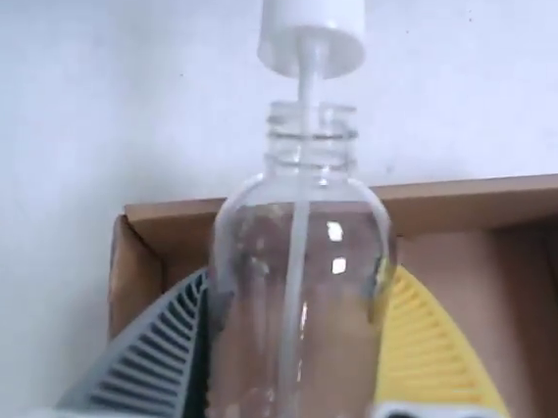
Pixel (x=366, y=312) sits 95 mm from the camera.
From the lens, pixel (x=125, y=227) is about 126 mm away.
In terms of distance to the camera, between pixel (x=129, y=369) and pixel (x=218, y=164) the larger belongs to pixel (x=218, y=164).
Pixel (x=108, y=410) sits 78 mm from the camera.
The distance from the camera to pixel (x=514, y=265) is 169 mm.
Seen from the camera, pixel (x=86, y=161) lies at a depth of 176 mm.
